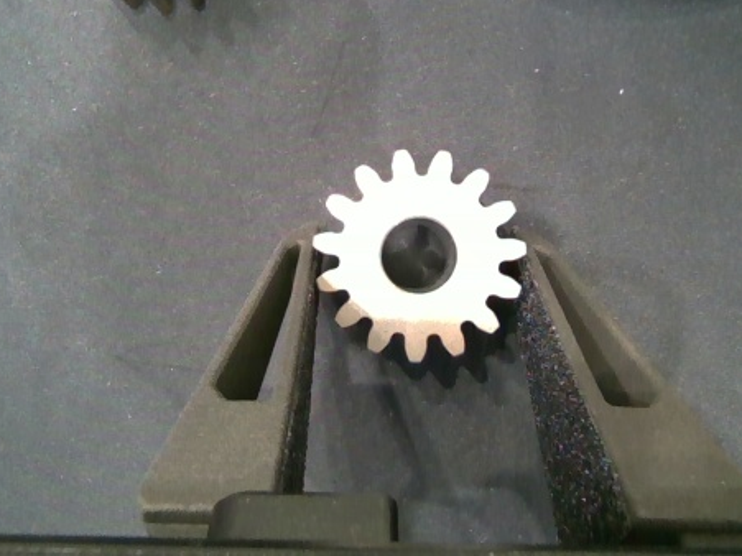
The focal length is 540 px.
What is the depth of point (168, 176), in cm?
13.4
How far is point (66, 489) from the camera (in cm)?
13.6
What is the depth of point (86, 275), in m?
0.135
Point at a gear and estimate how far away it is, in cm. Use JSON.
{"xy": [418, 306], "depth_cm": 11.0}
